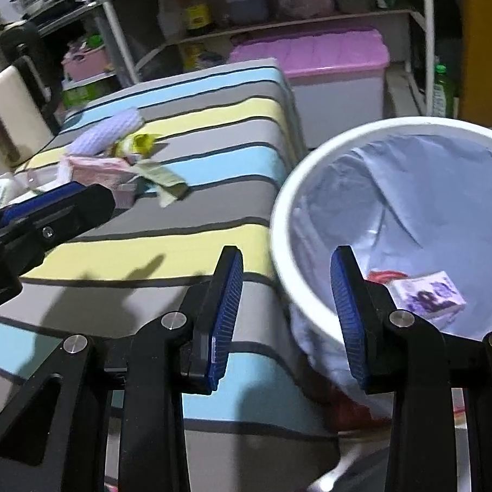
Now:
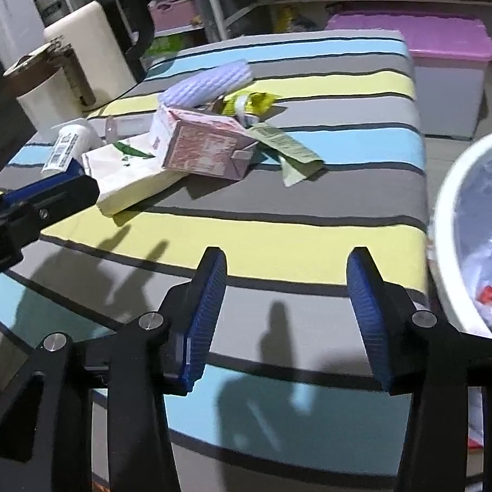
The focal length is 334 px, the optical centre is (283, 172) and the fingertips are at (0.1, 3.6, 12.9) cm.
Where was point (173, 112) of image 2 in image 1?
[72, 159]
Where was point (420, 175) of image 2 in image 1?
[268, 182]
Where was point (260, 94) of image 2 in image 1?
[143, 135]
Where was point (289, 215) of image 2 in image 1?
[164, 229]
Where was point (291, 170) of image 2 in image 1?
[165, 194]
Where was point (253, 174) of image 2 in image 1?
[139, 202]
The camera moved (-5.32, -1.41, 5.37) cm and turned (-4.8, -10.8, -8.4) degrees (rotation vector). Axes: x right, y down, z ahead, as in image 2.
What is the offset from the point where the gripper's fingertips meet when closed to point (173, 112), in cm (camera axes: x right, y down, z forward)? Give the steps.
Same point in image 1: (72, 159)
Lens distortion: too large to triangulate
Estimated depth ≈ 21.2 cm
Right of the camera ≈ -7.4 cm
Down from the camera ≈ -4.1 cm
Offset = (right, down, depth) - fingertips = (-7.4, -4.1, 21.2) - (0.1, 3.6, 12.9) = (-7.5, -7.7, 8.3) cm
Between the fingers? no
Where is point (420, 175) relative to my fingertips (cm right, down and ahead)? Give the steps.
Same point in image 1: (268, 182)
Lens distortion: too large to triangulate
Estimated depth ≈ 21.2 cm
Right of the camera ≈ 9.2 cm
Down from the camera ≈ 0.2 cm
Offset = (right, down, depth) - fingertips = (9.2, 0.2, 21.2) - (0.1, 3.6, 12.9) = (9.1, -3.4, 8.3) cm
Between the fingers? no
